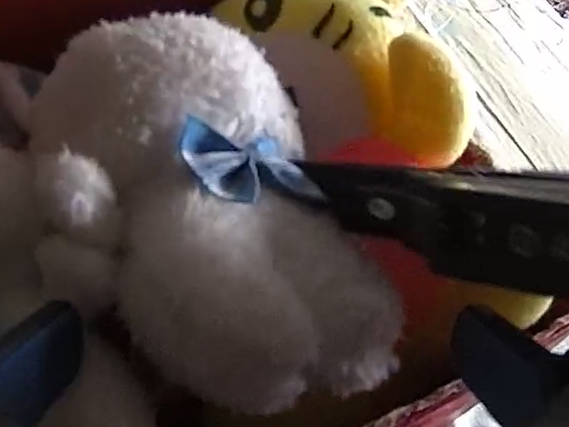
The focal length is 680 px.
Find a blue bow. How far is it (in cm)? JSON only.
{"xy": [229, 172], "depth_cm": 16.7}
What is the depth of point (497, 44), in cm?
59.5
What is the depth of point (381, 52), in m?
0.230
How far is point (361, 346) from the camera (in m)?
0.154
